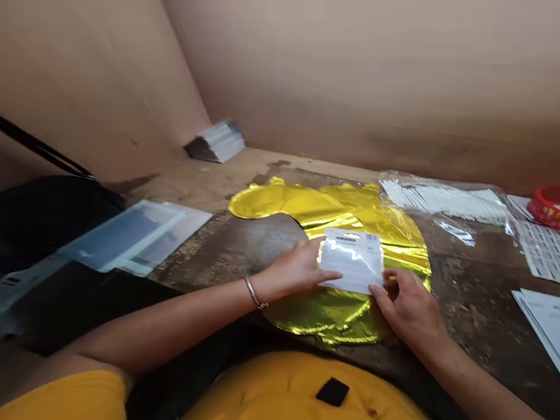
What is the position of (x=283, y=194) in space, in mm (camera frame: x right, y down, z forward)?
(11, -57, 502)

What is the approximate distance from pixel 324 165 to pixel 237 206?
32.7cm

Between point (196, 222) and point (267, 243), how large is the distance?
17.1 centimetres

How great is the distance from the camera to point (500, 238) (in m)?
0.370

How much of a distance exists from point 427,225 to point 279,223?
1.134 ft

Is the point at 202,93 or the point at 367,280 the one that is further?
the point at 202,93

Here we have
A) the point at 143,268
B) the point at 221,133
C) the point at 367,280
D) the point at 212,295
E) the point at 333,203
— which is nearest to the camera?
the point at 212,295

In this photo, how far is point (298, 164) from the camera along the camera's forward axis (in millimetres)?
597

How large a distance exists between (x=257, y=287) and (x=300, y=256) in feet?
0.258

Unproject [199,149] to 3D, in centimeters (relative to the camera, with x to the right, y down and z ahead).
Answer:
(-25.7, -25.8, 62.9)

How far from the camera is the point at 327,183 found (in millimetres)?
526

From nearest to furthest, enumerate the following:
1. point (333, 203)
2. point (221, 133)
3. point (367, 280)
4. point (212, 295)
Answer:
point (212, 295), point (367, 280), point (333, 203), point (221, 133)

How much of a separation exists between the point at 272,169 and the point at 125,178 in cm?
40.3

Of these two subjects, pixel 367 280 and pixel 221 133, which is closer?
pixel 367 280

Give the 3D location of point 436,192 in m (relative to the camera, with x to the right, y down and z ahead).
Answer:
(0.427, -0.064, 0.463)

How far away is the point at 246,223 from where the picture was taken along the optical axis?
435 mm

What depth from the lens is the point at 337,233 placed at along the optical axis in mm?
389

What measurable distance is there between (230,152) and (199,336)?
23.93 inches

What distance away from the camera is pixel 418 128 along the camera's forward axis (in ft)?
1.373

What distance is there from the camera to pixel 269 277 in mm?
243

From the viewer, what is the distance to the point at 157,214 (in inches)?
17.81

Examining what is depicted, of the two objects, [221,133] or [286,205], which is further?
[221,133]

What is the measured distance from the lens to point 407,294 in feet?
0.786
